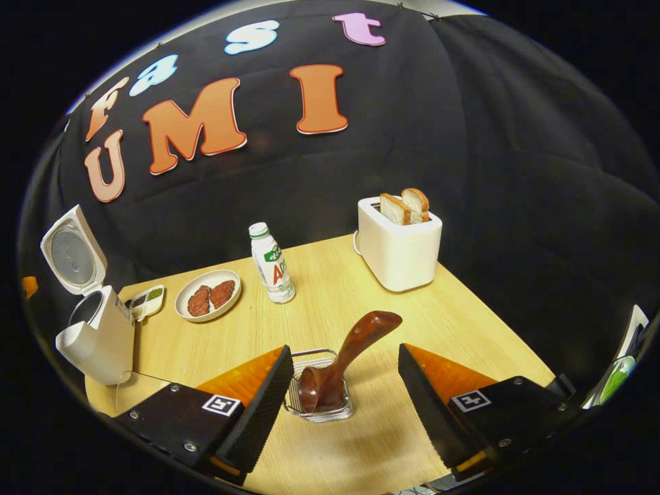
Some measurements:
<question>quick q: the point at (445, 248) farther from cam than the point at (247, 267)?</question>
<answer>Yes</answer>
<question>Tell me the distance from the viewpoint to the point at (334, 247). Roughly is fine.</question>
<answer>0.69 m</answer>
<question>Along the viewing direction, how far away is the point at (324, 356)? Roughly is fine.</question>
<answer>0.33 m</answer>
<question>From the camera, how far is the point at (179, 207)? Roughly is fine.</question>
<answer>0.63 m</answer>
<question>Compared with the point at (273, 386), is the point at (265, 258) closer to the camera?</question>
<answer>No</answer>
<question>How far do you reckon the point at (179, 207) is from the point at (273, 386)? Roughly is fine.</question>
<answer>0.77 m</answer>
